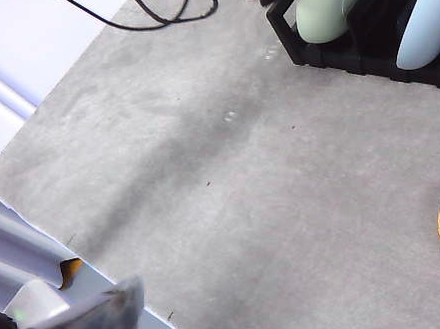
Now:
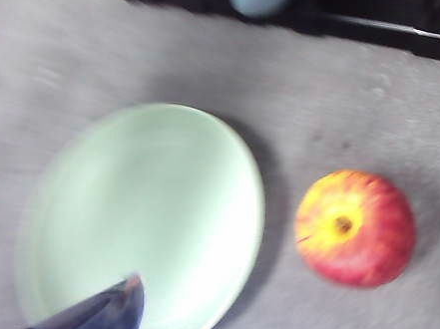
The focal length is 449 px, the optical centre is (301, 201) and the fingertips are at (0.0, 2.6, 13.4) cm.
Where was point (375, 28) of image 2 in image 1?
out of view
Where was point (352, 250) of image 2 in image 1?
out of view
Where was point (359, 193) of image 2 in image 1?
out of view
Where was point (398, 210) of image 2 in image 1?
out of view
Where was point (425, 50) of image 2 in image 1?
out of view
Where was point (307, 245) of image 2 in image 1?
out of view
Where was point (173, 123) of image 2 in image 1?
[329, 150]
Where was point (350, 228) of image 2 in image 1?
out of view
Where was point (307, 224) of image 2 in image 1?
out of view
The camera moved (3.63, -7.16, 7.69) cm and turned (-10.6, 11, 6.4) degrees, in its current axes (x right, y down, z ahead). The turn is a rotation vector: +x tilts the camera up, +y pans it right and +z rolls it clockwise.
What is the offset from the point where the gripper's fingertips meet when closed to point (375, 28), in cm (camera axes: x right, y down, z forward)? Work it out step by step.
In image 1: out of view, so can't triangulate
Estimated depth ≈ 33.5 cm
Right of the camera = (x - centre x) * depth / focal length = (375 - 301) * 33.5 / 449 = 5.5 cm
Down from the camera = (y - centre y) * depth / focal length = (28 - 201) * 33.5 / 449 = -12.9 cm
Offset = (right, down, depth) - fingertips = (5.5, -12.9, 33.5) - (0.0, 2.6, 13.4) = (5.5, -15.5, 20.1) cm
Would closing now pinch that exact spot? no
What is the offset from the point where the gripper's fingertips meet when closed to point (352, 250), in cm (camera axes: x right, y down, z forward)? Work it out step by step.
In image 1: out of view, so can't triangulate
Estimated depth ≈ 24.7 cm
Right of the camera = (x - centre x) * depth / focal length = (352 - 301) * 24.7 / 449 = 2.8 cm
Down from the camera = (y - centre y) * depth / focal length = (250 - 201) * 24.7 / 449 = 2.7 cm
Offset = (right, down, depth) - fingertips = (2.8, 2.7, 24.7) - (0.0, 2.6, 13.4) = (2.8, 0.1, 11.3) cm
Would closing now pinch that exact spot? no
